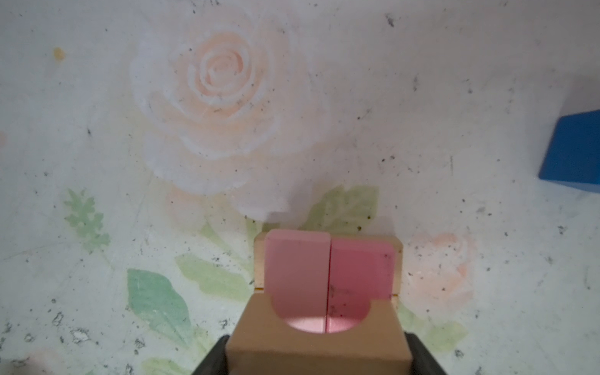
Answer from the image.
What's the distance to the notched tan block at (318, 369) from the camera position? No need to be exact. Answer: Somewhere near 8 cm.
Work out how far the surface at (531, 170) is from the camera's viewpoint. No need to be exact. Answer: It's 13 cm away.
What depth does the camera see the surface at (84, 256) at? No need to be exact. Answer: About 16 cm from the camera.
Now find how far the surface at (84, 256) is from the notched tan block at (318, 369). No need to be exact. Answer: Roughly 15 cm.
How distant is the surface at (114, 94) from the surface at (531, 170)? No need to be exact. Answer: Best guess: 22 cm.
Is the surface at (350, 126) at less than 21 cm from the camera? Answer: yes
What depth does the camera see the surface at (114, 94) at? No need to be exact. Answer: 15 cm or so.
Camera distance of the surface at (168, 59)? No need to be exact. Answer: Looks like 14 cm.
